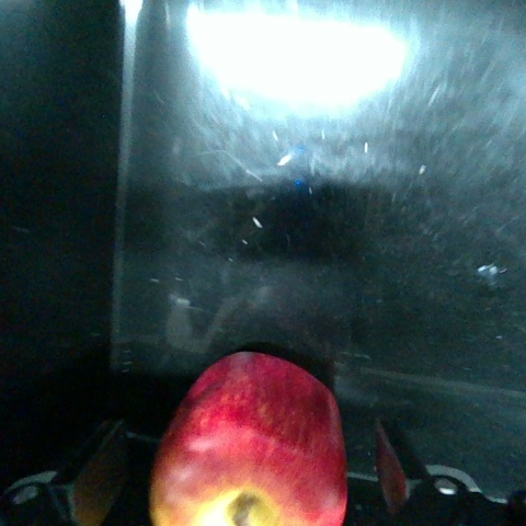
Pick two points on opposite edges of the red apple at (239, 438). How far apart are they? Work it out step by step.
Real size ≈ 6.5 cm
Edges: (162, 438), (343, 438)
Size in the image = 343 − 162 = 181 px
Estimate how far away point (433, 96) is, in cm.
14.8
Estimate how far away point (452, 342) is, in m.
0.175
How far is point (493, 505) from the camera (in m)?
0.104
